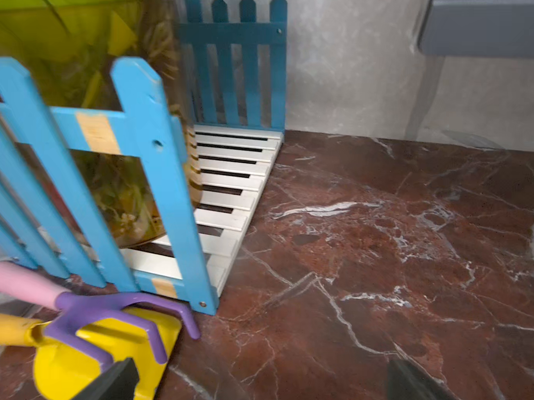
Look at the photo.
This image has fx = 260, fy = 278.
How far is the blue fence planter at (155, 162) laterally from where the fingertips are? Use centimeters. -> Something like 5.2 cm left.
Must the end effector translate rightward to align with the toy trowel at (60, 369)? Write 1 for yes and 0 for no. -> 0
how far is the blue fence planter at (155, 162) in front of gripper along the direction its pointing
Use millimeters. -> Estimated 68 mm.
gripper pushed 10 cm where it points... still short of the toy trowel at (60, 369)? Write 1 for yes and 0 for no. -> 0
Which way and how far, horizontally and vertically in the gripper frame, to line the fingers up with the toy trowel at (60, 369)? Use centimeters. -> It's 12.7 cm left and 6.4 cm down.
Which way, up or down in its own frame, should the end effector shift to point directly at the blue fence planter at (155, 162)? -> Shift up.
